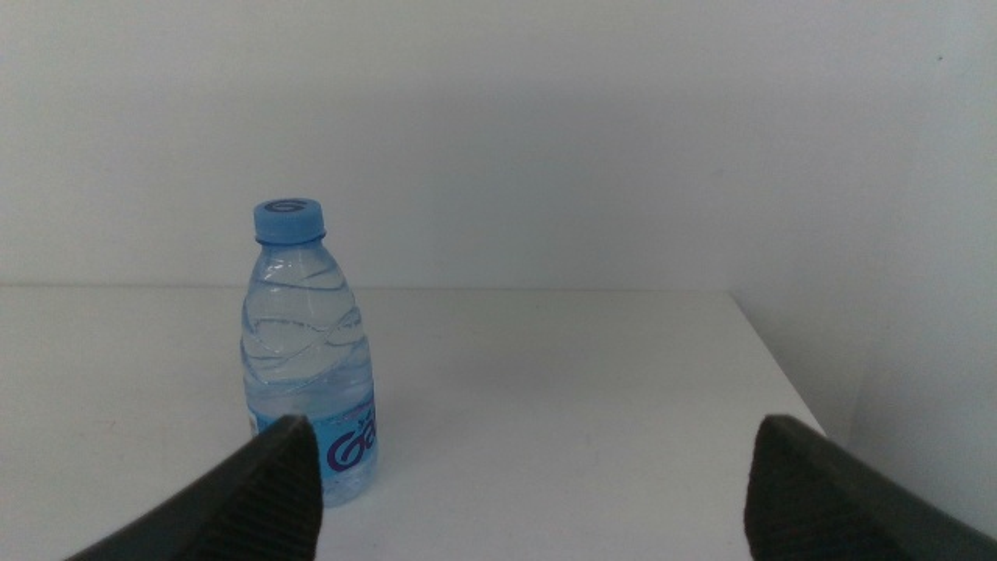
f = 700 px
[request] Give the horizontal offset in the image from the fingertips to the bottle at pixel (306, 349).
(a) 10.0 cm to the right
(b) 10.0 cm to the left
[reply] (b) 10.0 cm to the left
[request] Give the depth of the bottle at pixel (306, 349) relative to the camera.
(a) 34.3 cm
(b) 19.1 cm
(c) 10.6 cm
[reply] (a) 34.3 cm
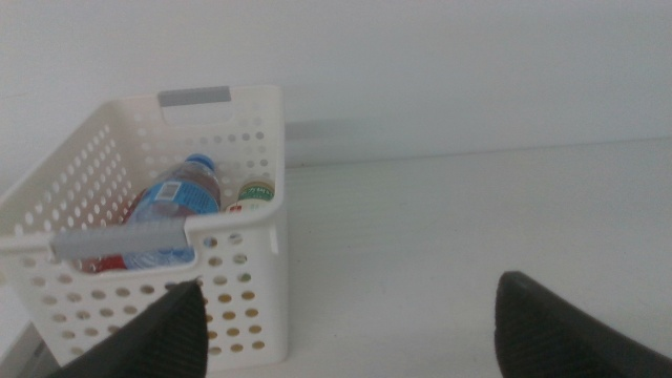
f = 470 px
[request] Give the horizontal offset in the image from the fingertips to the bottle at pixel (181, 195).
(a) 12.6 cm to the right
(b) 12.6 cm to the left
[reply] (b) 12.6 cm to the left
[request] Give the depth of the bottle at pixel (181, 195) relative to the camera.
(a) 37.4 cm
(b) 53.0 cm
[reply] (a) 37.4 cm
